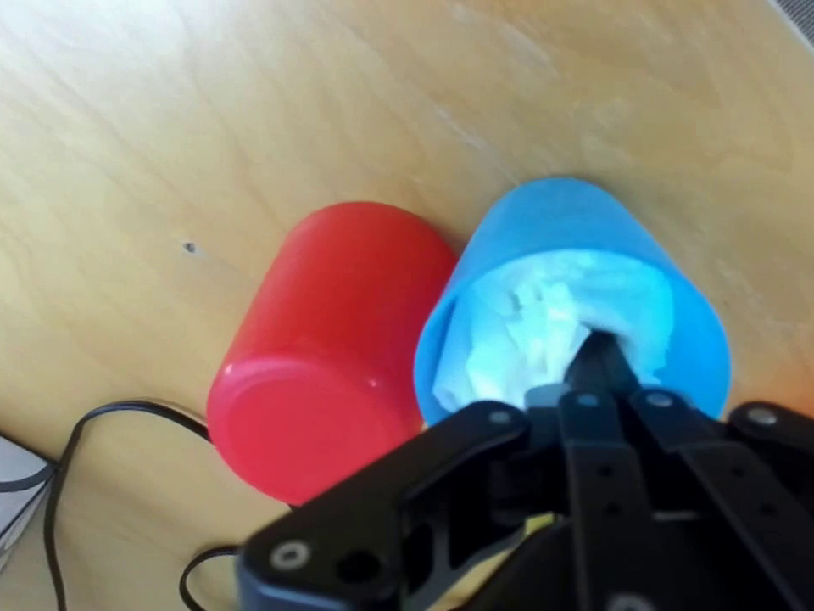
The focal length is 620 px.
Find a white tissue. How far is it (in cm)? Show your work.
Position in the image: (561, 294)
Endpoints: (444, 346), (673, 305)
Size in pixels = √((673 − 444)² + (346 − 305)²) = 233 px
Actual size ≈ 5.9 cm
Depth = focal length × actual size ÷ size in pixels = 620 × 5.9 ÷ 233 = 15.7 cm
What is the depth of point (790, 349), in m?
0.239
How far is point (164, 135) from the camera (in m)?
0.216
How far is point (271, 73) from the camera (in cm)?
20.3
